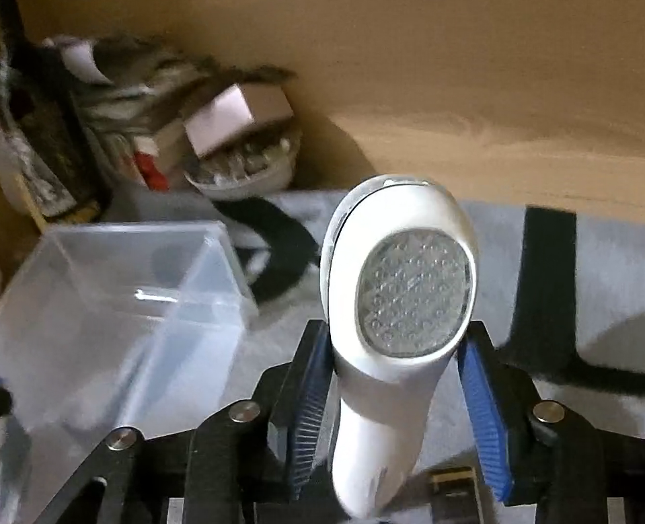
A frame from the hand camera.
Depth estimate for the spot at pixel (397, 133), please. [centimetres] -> 32.7 cm
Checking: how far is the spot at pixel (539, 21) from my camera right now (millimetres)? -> 218 mm
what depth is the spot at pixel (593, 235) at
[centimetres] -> 23.6 cm
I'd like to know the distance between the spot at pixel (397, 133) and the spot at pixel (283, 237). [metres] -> 0.127 m
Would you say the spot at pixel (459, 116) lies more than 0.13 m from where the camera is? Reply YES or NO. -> YES
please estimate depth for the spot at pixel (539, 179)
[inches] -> 11.8 in
